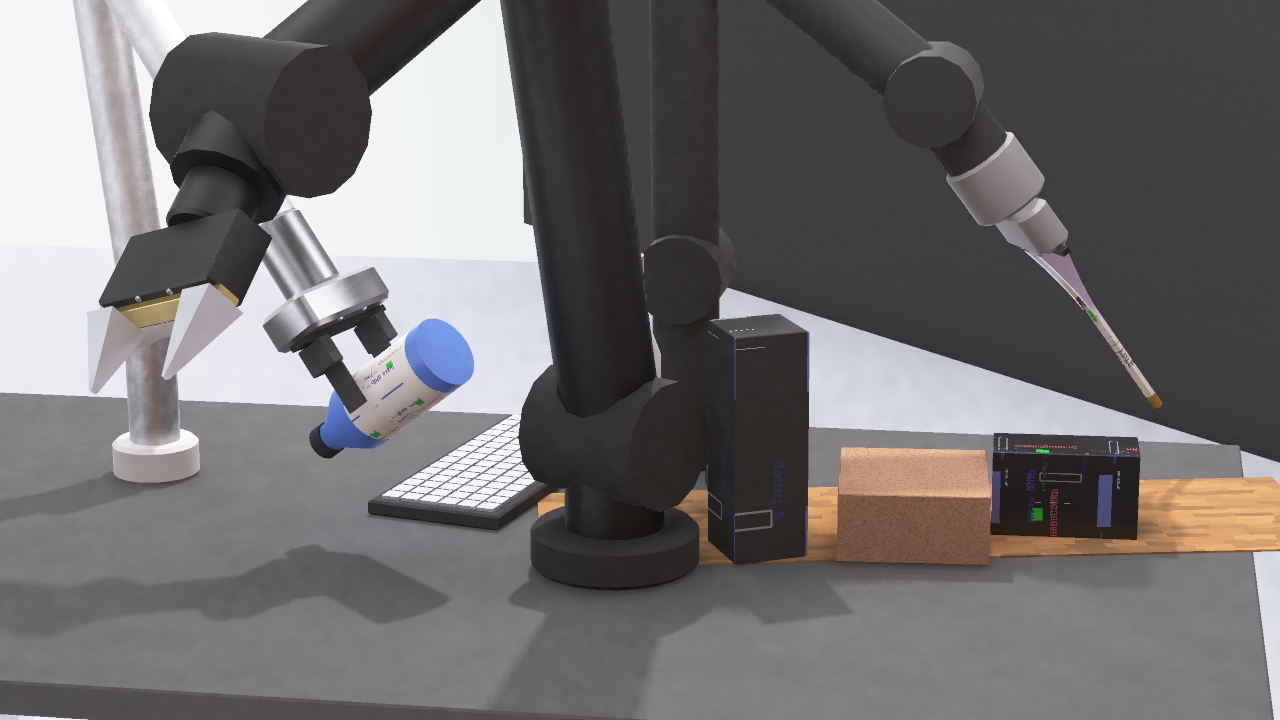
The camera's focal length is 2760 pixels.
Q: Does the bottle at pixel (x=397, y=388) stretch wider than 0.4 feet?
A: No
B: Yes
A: A
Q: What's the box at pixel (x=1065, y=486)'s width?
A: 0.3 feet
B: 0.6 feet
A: A
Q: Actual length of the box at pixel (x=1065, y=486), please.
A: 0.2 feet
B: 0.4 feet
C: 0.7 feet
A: B
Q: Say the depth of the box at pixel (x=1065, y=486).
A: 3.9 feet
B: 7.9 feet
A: B
